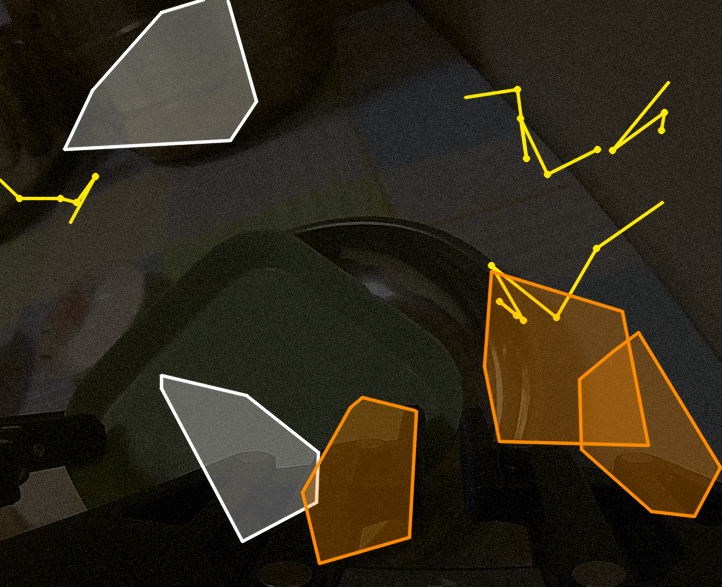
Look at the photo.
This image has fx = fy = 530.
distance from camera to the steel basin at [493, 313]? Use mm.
233
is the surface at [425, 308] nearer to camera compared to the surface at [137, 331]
No
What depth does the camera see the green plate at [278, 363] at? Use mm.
188
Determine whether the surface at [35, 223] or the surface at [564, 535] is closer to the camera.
surface at [564, 535]
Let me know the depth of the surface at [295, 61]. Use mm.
441
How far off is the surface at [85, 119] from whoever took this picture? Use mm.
639
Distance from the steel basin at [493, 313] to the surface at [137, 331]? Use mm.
152
